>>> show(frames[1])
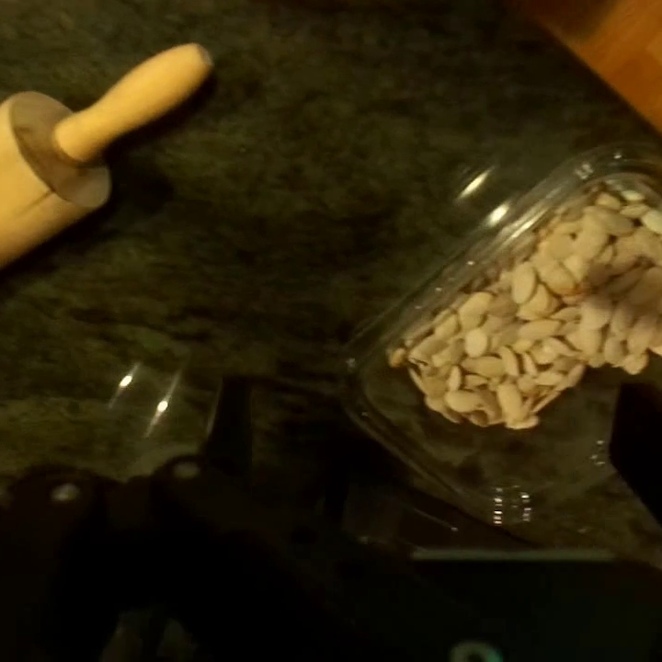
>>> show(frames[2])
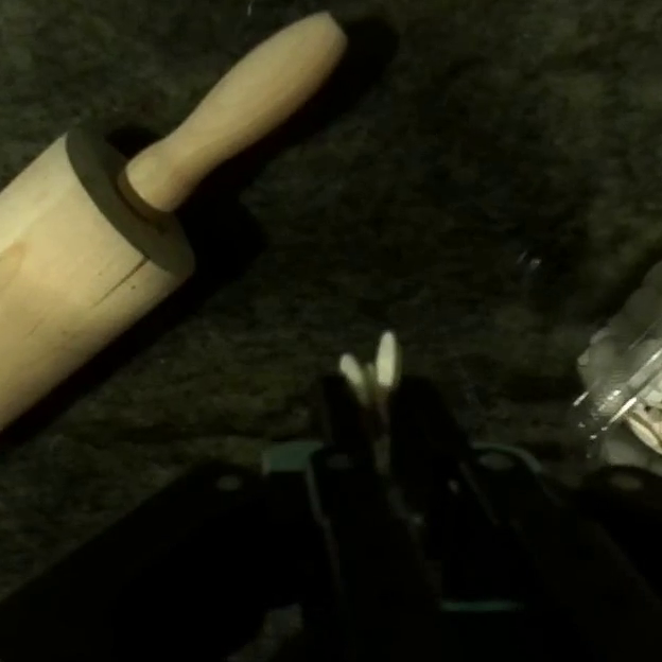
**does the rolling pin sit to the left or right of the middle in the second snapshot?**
left

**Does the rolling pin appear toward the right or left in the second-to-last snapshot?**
left

